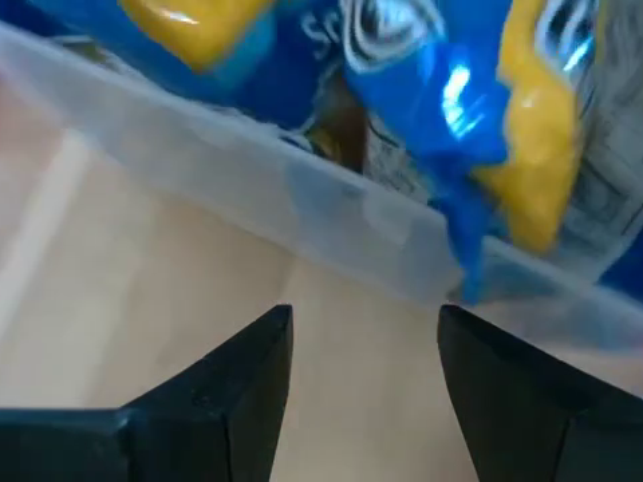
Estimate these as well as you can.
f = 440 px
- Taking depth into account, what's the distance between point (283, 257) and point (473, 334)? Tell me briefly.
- Point (283, 257) and point (473, 334) are 7.8 centimeters apart.
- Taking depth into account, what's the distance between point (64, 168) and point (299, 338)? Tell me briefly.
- Point (64, 168) and point (299, 338) are 10.5 centimeters apart.
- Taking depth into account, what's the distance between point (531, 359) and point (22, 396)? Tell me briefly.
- Point (531, 359) and point (22, 396) are 14.4 centimeters apart.
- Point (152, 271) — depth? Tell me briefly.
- The z-distance from the camera to point (152, 271) is 14.6 centimeters.
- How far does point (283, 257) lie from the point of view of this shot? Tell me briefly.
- Point (283, 257) is at a depth of 15.0 centimeters.
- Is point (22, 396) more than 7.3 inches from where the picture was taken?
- No
